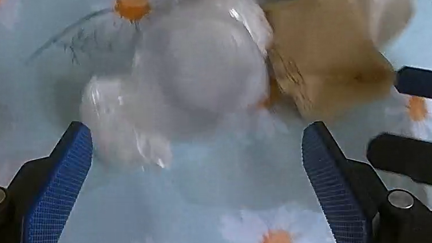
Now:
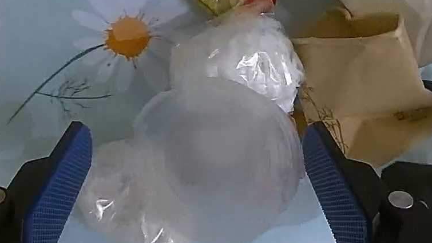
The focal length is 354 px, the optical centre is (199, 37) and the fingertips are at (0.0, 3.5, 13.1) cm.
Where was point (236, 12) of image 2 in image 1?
out of view
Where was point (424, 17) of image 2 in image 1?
[377, 0]
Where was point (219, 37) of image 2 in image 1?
[205, 4]
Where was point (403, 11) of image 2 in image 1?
out of view
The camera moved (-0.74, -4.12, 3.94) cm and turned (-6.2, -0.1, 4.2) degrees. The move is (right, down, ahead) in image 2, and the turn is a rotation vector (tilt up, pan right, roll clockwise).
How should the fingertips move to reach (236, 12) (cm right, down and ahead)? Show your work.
Same point in image 1: out of view, so can't triangulate
Estimated depth ≈ 16.9 cm
Right of the camera = (x − centre x) × depth ÷ focal length = (236 − 199) × 16.9 ÷ 354 = 1.8 cm
Down from the camera = (y − centre y) × depth ÷ focal length = (12 − 37) × 16.9 ÷ 354 = -1.2 cm
Offset = (right, down, depth) − fingertips = (1.8, -1.2, 16.9) − (0.0, 3.5, 13.1) = (1.8, -4.7, 3.8) cm
Between the fingers? no
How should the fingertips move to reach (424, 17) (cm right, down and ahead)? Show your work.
Same point in image 1: (377, 0)
Lens distortion: large, but it mostly cancels out here
Corrected for the turn = (377, 0) rotated by (6.2, 0.1, -4.2) degrees = (377, -53)
Parallax in y = -53 − 17 = -70 px
Pixels from centre = -53 − 37 = -90 px
Depth = (focal length × move down − pixels from centre × move ahead) ÷ parallax = (354 × (-4.12) − (-90) × 3.94) ÷ (-70) = (-1458.48 − (-354.6)) ÷ (-70) = -1103.88 ÷ (-70) = 15.8 cm
Right of the camera ≈ 11.7 cm
Down from the camera ≈ -1.0 cm
Offset = (right, down, depth) − fingertips = (11.7, -1.0, 15.8) − (0.0, 3.5, 13.1) = (11.7, -4.5, 2.7) cm
Between the fingers? no
